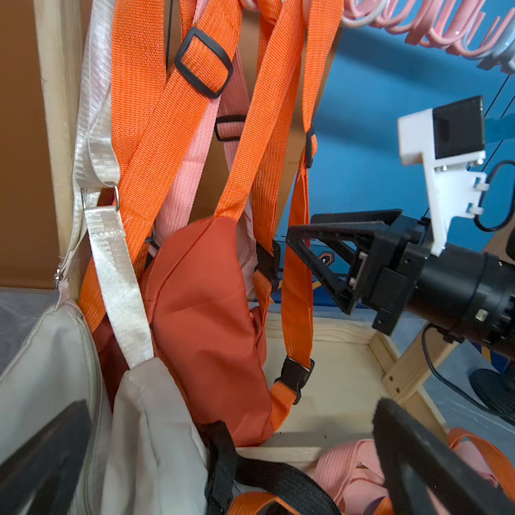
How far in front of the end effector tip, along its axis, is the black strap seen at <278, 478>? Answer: Approximately 9.2 centimeters.
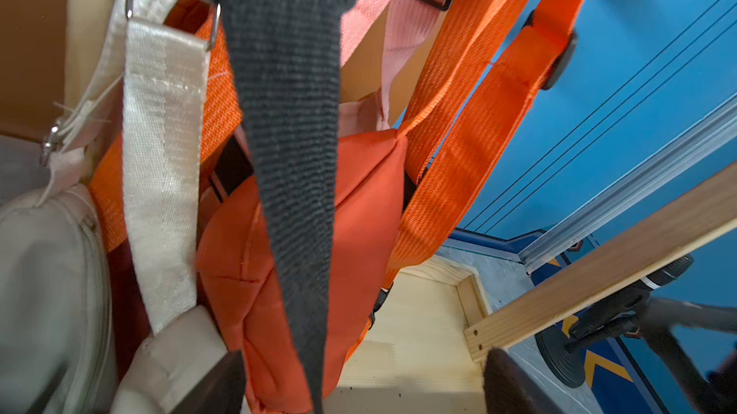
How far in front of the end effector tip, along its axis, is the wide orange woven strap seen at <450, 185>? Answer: Approximately 14.5 centimeters.
